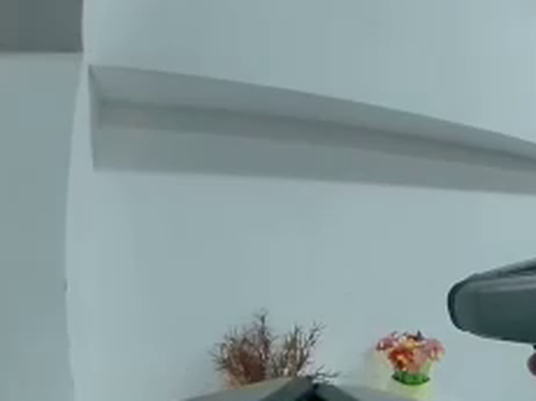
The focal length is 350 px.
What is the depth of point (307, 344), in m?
0.711
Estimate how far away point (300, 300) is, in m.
0.787
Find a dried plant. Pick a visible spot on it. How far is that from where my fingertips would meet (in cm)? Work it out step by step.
Where the fingertips would meet: pixel (343, 365), depth ≈ 11.0 cm
Dried plant: pixel (251, 353), depth ≈ 64.0 cm
Ahead = object depth - fingertip depth = 64.0 - 11.0 = 53.0 cm
Right of the fingertips ≈ -13.8 cm
Down from the fingertips ≈ 23.5 cm
Straight-line distance = √(ahead² + right² + down²) = √(53.0² + (-13.8)² + 23.5²) = 59.6 cm
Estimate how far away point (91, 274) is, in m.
0.588
